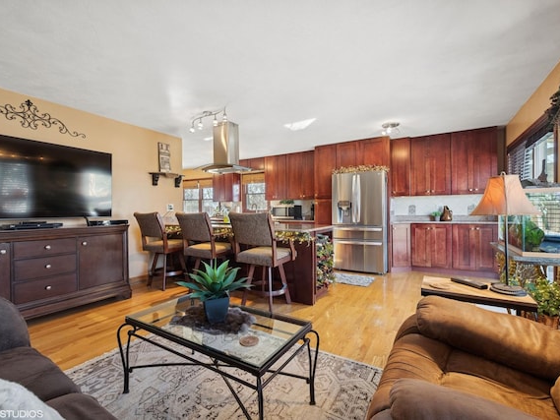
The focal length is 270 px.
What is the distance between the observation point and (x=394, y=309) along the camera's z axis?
9.58 feet

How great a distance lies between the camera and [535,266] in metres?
2.28

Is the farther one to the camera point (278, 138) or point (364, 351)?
point (278, 138)

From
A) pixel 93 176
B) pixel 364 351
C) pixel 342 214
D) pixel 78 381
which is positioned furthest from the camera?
pixel 342 214

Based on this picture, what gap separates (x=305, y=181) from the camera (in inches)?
238

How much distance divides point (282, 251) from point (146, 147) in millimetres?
2854

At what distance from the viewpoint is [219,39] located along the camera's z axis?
203 centimetres

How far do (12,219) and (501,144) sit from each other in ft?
22.2

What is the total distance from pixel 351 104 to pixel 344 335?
2.59 m

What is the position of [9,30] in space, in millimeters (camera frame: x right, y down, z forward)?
(-1942, -1286, 1921)

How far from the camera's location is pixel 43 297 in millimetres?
2690

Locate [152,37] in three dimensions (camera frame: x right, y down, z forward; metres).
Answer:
(-0.95, -1.28, 1.99)

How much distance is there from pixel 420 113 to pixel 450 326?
3235 mm

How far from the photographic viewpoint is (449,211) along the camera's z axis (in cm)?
472

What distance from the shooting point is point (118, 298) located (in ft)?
10.9

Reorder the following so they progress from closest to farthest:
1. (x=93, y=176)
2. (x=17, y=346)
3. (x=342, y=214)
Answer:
1. (x=17, y=346)
2. (x=93, y=176)
3. (x=342, y=214)

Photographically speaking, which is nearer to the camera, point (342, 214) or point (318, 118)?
point (318, 118)

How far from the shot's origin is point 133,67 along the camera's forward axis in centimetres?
239

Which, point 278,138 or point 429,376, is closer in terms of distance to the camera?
point 429,376

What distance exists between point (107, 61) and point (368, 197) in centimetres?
392

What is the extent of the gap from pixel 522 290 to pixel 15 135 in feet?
15.5

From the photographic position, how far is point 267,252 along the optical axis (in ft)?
9.25

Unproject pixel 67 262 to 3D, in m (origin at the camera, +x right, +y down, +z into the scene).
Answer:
(-2.29, 0.56, 2.88)
